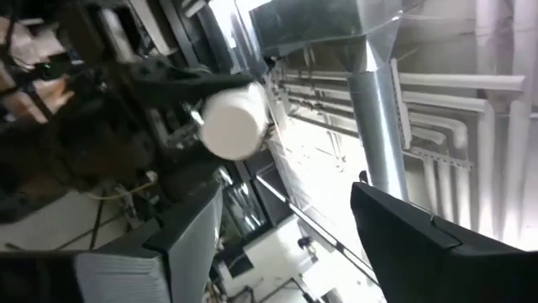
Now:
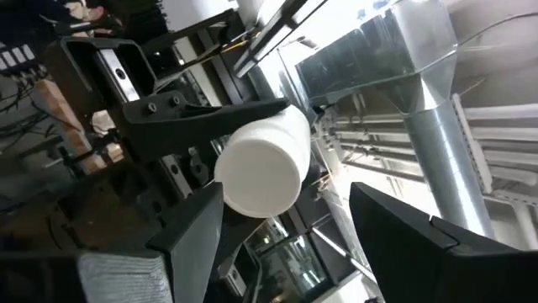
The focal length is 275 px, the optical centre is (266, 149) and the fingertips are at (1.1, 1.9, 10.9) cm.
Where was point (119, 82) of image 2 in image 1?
[116, 39]
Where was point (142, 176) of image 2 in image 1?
[132, 120]
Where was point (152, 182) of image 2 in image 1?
[141, 125]
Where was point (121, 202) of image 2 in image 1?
[117, 138]
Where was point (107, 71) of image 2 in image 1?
[106, 28]
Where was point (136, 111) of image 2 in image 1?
[137, 70]
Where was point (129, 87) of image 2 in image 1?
[122, 43]
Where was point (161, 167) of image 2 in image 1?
[146, 115]
